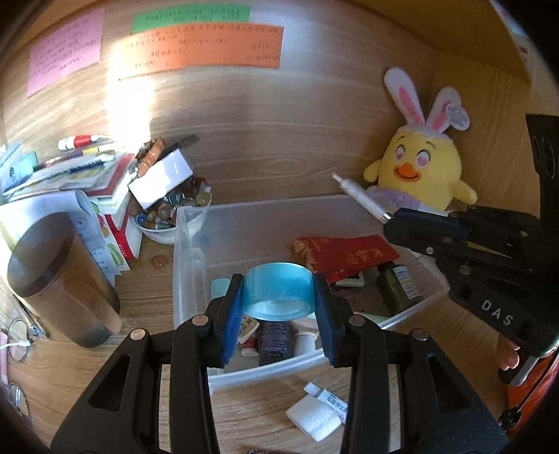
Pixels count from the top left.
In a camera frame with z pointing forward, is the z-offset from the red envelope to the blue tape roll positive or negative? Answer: negative
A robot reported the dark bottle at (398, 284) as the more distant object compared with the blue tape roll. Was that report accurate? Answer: yes
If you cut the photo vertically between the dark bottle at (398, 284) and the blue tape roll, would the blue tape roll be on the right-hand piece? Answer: no
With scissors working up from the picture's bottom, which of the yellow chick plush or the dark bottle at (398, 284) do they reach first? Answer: the dark bottle
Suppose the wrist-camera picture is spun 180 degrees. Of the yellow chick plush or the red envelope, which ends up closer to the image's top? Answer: the red envelope
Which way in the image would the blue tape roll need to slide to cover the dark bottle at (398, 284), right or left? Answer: right
